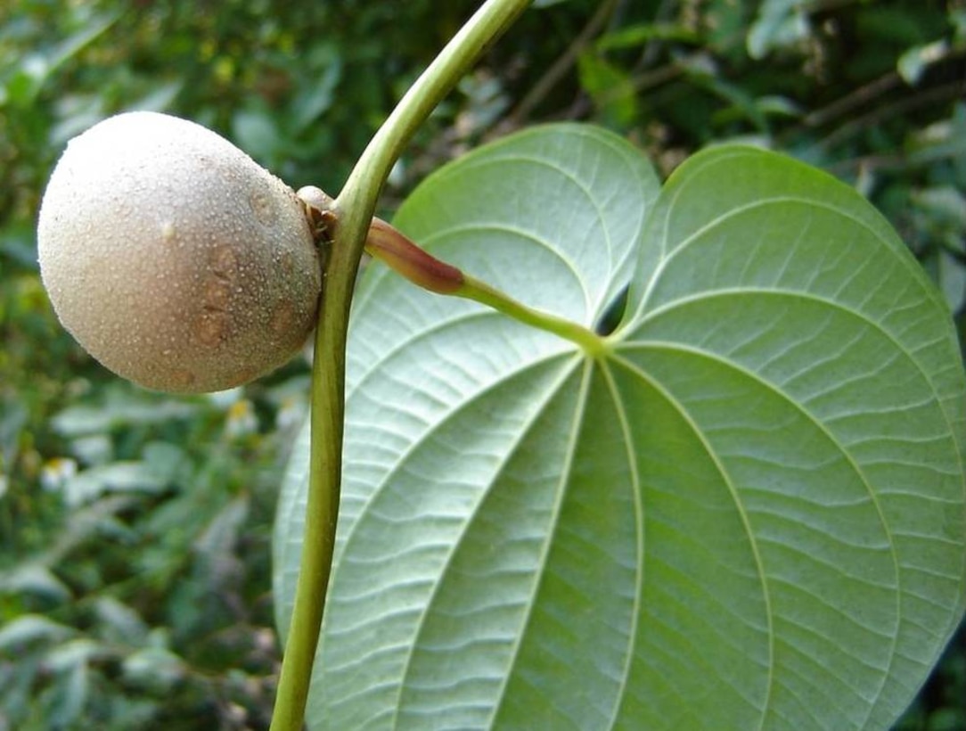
What depth would a depth sensor at the camera report for the aerial tuber at pixel <176, 255> (cm)? No need to be exact. Just the number. -> 20
In this picture, how far from the camera is point <117, 344> (cm)? No need to be exact. Just the number. -> 21
Quick one: depth of point <691, 496> (cm)? No need to be exact. Just the number. -> 28
From the camera, how far is point <953, 386> (cm)? No need to be exact. Just the number. -> 27
How far away from the viewer does point <953, 467> sit (cm)? No need to be exact. Just the number. -> 27
Report the point-to-point distance between point <691, 496> and point <117, 344>. I need it in cm. No need to be exact. Just the number. -> 12
